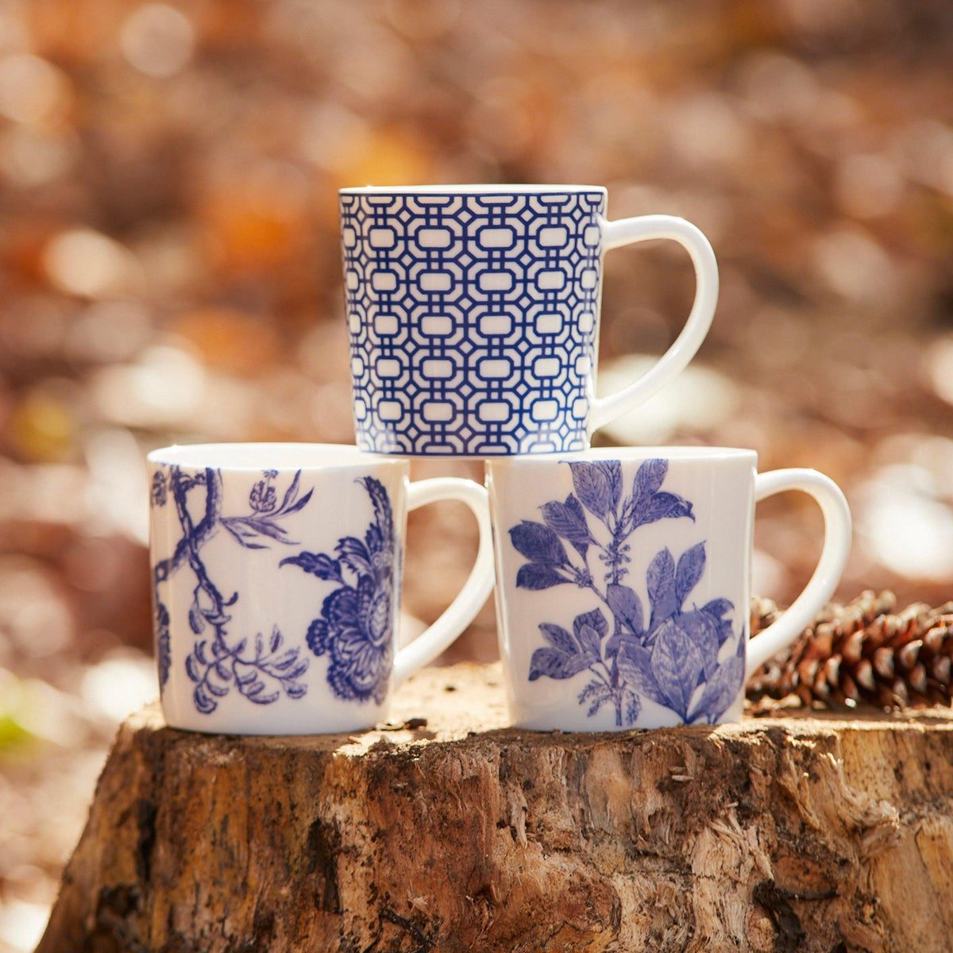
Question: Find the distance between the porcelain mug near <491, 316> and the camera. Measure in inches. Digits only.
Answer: 25.5

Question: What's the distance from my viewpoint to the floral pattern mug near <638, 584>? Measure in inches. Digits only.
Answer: 25.5

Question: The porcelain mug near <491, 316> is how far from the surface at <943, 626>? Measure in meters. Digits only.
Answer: 0.188

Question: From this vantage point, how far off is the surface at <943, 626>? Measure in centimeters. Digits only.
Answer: 68.1

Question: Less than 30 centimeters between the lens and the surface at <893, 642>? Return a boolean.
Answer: false

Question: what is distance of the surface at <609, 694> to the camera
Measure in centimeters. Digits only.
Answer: 65.0

